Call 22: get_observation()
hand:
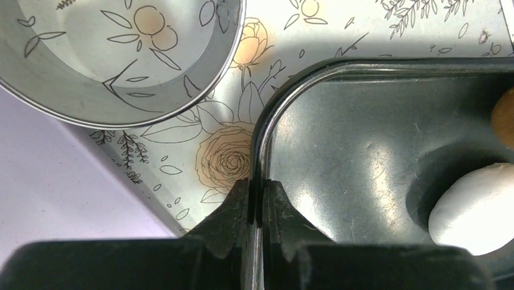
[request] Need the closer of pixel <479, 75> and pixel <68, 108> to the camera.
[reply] pixel <68, 108>
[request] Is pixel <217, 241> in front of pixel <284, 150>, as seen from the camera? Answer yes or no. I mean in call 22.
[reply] Yes
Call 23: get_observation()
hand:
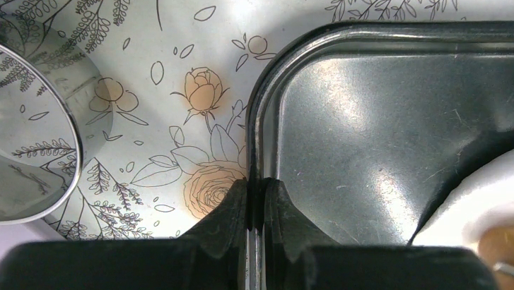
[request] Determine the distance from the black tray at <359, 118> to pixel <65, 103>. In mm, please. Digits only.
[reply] 119
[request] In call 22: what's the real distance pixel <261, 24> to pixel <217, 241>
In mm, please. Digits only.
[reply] 88
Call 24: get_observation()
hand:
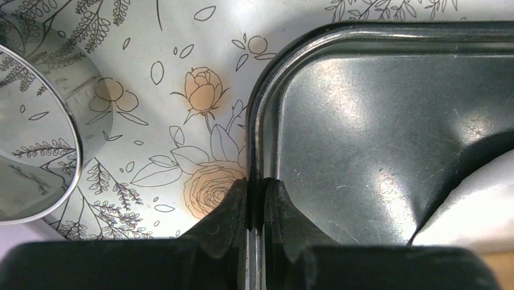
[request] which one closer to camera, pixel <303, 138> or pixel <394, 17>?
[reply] pixel <394, 17>
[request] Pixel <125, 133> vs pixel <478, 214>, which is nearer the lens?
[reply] pixel <125, 133>
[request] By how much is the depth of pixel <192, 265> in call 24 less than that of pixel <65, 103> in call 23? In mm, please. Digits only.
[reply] 73
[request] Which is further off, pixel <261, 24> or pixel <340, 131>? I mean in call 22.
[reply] pixel <340, 131>
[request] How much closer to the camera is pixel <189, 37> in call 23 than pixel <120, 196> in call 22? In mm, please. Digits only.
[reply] 22
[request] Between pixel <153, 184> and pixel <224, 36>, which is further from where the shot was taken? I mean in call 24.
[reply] pixel <153, 184>
